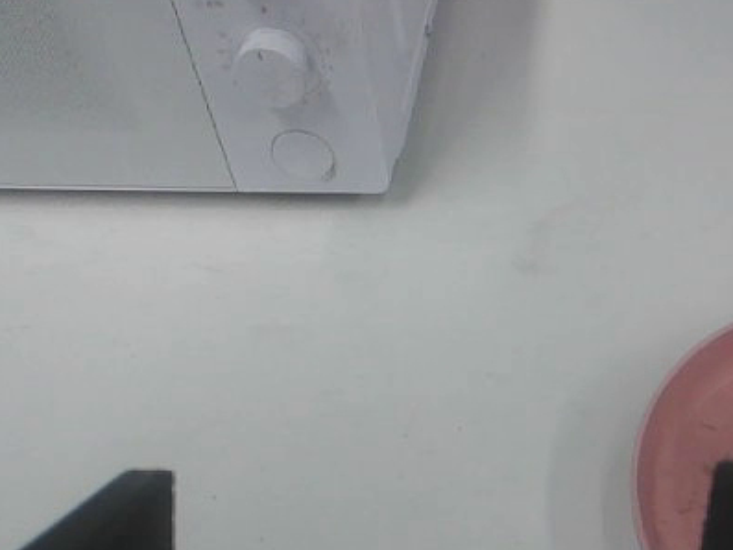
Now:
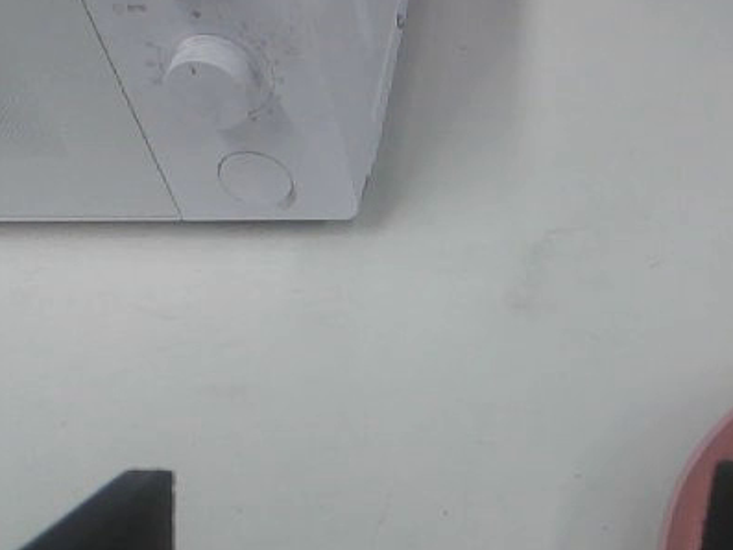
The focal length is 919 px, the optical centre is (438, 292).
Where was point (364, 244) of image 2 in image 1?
[393, 216]
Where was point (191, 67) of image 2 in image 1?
[257, 53]
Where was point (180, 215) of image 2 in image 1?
[234, 187]
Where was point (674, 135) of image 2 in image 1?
[664, 131]
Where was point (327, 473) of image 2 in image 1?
[360, 397]
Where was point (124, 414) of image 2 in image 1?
[186, 349]
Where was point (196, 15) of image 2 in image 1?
[264, 11]
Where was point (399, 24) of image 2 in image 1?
[427, 33]
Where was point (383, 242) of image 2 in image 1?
[409, 215]
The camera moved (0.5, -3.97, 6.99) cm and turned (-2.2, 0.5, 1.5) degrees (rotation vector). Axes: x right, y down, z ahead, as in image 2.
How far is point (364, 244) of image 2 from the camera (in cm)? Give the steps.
In image 1: (393, 216)
Lens distortion: small
Corrected for the turn = (393, 216) rotated by (2.2, -0.5, -1.5) degrees = (382, 182)
Shift in y = 182 - 244 = -62 px
Pixels from centre = 182 - 292 = -110 px
Depth = (focal length · move down - pixels from centre · move ahead) / shift = (919 · (-3.97) - (-110) · 6.99) / (-62) = (-3648.43 - (-768.9)) / (-62) = -2879.53 / (-62) = 46.4 cm
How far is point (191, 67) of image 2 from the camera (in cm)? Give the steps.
In image 1: (257, 53)
Lens distortion: small
Corrected for the turn = (257, 53) rotated by (2.2, -0.5, -1.5) degrees = (240, 19)
Shift in x = 240 - 191 = 49 px
Pixels from centre = 240 - 438 = -198 px
Depth = (focal length · move right - pixels from centre · move ahead) / shift = (919 · 0.5 - (-198) · 6.99) / 49 = (459.5 - (-1384.02)) / 49 = 1843.52 / 49 = 37.6 cm
